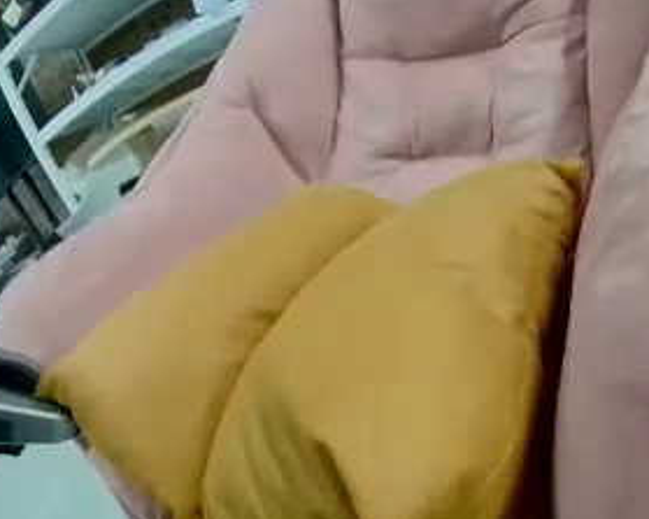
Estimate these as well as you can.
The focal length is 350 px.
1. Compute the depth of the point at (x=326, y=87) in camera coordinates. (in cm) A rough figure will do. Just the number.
54
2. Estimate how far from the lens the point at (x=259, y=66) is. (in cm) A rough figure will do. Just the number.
52
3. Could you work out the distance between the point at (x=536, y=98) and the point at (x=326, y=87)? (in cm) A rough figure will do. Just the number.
29
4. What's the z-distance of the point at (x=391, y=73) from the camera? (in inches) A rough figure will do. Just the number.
20
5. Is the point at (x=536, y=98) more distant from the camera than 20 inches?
no
